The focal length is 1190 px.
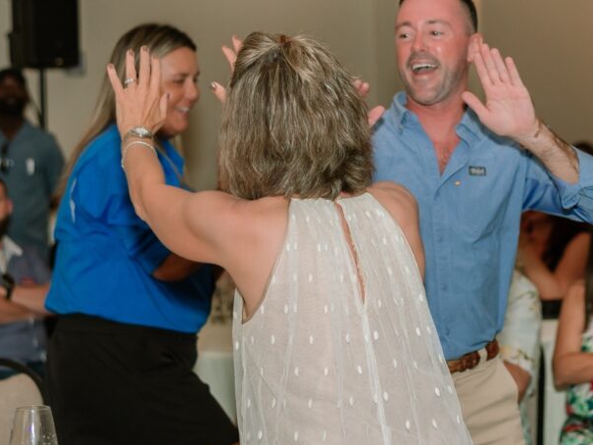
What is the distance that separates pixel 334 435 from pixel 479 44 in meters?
1.21

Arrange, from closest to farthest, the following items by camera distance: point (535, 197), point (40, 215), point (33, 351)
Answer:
point (535, 197) → point (33, 351) → point (40, 215)

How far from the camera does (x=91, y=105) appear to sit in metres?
8.06

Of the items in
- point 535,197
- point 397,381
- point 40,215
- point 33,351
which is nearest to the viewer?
point 397,381

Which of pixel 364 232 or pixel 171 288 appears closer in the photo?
pixel 364 232

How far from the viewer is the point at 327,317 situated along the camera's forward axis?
223cm

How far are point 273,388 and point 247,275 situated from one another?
22 cm

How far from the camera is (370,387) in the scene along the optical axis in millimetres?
2226

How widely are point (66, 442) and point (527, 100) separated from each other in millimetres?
1546

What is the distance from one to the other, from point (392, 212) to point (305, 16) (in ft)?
22.5

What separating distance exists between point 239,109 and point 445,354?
1.01 m

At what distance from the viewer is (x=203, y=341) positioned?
15.7ft

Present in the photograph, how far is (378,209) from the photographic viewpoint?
2.34 meters

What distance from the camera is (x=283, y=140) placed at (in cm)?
227

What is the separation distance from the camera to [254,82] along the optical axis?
2295mm

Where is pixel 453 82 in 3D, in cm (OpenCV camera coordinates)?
(41, -37, 313)

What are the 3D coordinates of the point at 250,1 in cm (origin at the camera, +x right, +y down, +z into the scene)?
(-34, -163, 877)

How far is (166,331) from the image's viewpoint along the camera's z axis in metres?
3.31

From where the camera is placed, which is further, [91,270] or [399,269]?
[91,270]

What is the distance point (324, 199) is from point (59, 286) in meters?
1.30

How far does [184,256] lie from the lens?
239cm

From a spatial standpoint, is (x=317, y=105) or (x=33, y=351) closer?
(x=317, y=105)

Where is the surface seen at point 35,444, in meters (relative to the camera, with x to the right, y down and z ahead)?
(-0.49, 0.41, 2.24)
